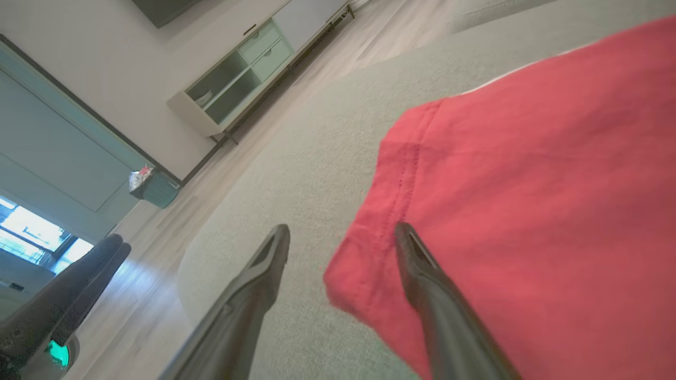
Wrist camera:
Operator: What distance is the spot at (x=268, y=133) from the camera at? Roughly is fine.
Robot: 179 cm
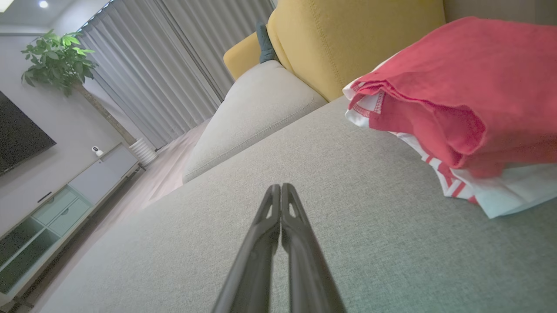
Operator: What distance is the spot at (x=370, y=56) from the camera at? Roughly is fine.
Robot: 51 cm
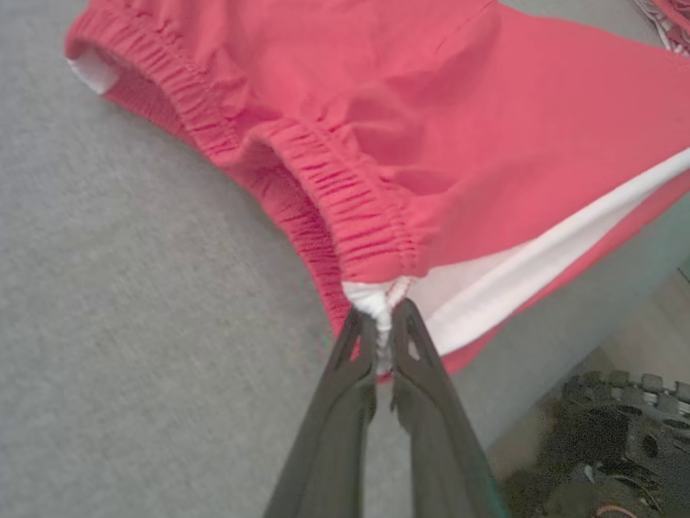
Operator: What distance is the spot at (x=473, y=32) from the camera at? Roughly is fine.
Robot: 22 cm
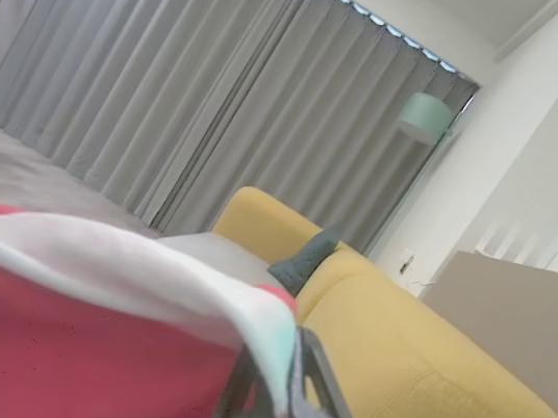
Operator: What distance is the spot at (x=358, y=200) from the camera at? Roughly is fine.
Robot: 390 cm
